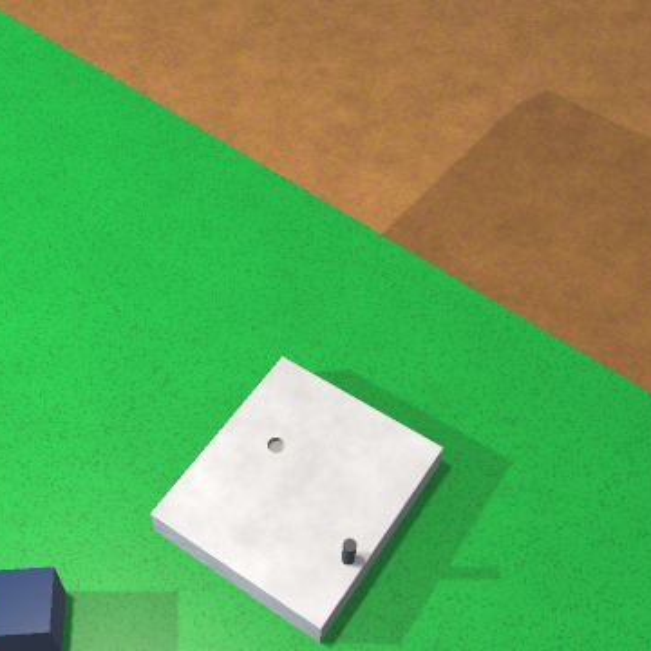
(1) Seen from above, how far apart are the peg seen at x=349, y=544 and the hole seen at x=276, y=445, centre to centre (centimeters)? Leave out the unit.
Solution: 8.9
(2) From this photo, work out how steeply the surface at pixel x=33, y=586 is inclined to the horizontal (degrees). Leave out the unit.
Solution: 0
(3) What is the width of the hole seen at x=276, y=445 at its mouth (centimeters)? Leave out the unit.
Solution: 1.2
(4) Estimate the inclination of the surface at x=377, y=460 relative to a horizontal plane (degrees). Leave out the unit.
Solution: 0
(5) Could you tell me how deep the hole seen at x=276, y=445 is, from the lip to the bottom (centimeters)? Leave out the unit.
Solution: 0.5
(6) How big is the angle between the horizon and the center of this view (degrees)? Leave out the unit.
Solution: 53
